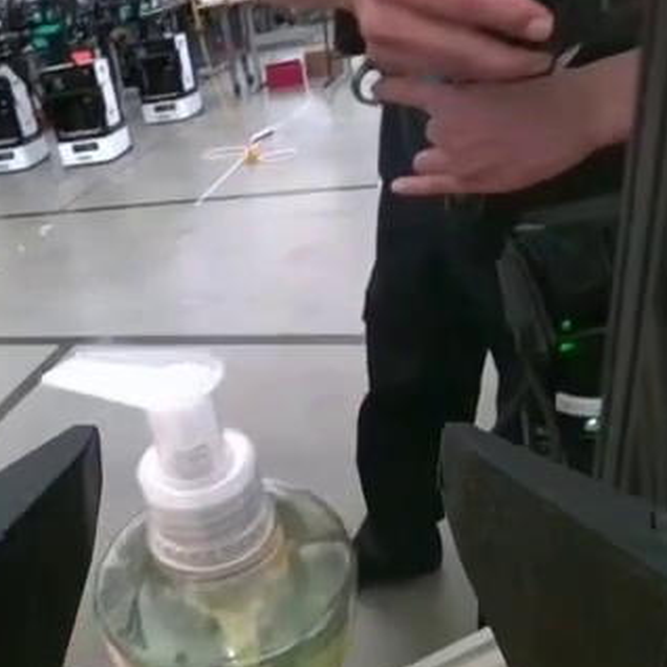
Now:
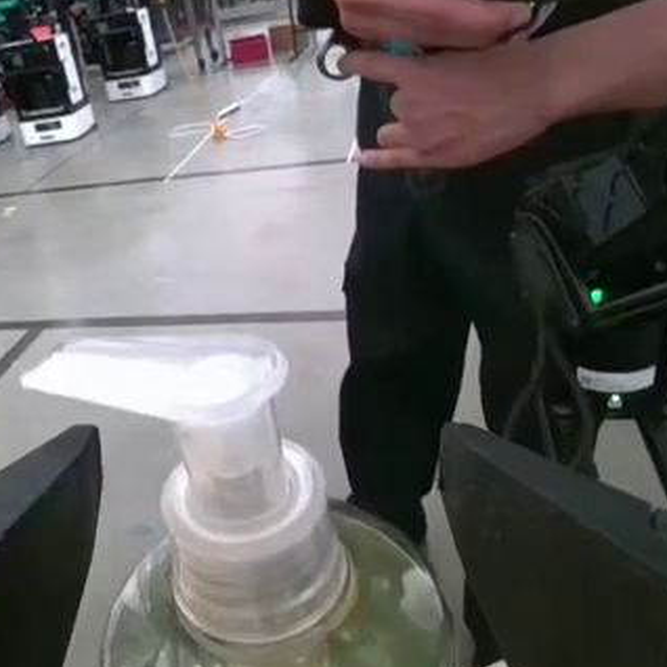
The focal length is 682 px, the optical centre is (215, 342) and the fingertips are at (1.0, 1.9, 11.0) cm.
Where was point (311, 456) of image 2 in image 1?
[249, 439]
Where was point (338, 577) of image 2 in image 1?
[265, 528]
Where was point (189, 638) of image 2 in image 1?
[160, 574]
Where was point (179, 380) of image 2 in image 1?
[153, 378]
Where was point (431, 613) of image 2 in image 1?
[335, 562]
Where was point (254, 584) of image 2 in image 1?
[202, 526]
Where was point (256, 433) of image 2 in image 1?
[202, 416]
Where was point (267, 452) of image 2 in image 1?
[211, 430]
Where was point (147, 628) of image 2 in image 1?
[128, 576]
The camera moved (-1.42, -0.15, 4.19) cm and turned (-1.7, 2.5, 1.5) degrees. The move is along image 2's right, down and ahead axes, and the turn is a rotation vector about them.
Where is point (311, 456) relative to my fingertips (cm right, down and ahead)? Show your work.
Match in image 1: (249, 439)
Lens distortion: small
With the camera's turn undone = (249, 439) rotated by (1.7, -2.5, -1.5) degrees = (221, 418)
Shift in x = 221 − 311 = -90 px
Pixels from centre = 221 − 215 = 6 px
Depth = (focal length × move right − pixels from centre × move ahead) / shift = (682 × (-1.42) − 6 × 4.19) / (-90) = (-968.44 − 25.14) / (-90) = -993.58 / (-90) = 11.0 cm
Right of the camera = (x − centre x) × depth / focal length = (311 − 215) × 11.0 / 682 = 1.5 cm
Down from the camera = (y − centre y) × depth / focal length = (456 − 342) × 11.0 / 682 = 1.8 cm
From the fingertips = (right, down, depth) − fingertips = (1.5, 1.8, 11.0) − (1.0, 1.9, 11.0) = (0.5, -0.1, 0.0) cm
Between the fingers? yes
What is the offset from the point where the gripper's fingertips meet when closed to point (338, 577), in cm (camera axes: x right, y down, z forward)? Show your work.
Match in image 1: (265, 528)
Lens distortion: small
With the camera's turn undone = (265, 528) rotated by (1.7, -2.5, -1.5) degrees = (239, 505)
Shift in x = 239 − 338 = -99 px
Pixels from centre = 239 − 215 = 24 px
Depth = (focal length × move right − pixels from centre × move ahead) / shift = (682 × (-1.42) − 24 × 4.19) / (-99) = (-968.44 − 100.56) / (-99) = -1069 / (-99) = 10.8 cm
Right of the camera = (x − centre x) × depth / focal length = (338 − 215) × 10.8 / 682 = 1.9 cm
Down from the camera = (y − centre y) × depth / focal length = (577 − 342) × 10.8 / 682 = 3.7 cm
From the fingertips = (right, down, depth) − fingertips = (1.9, 3.7, 10.8) − (1.0, 1.9, 11.0) = (0.9, 1.8, -0.2) cm
Between the fingers? maybe
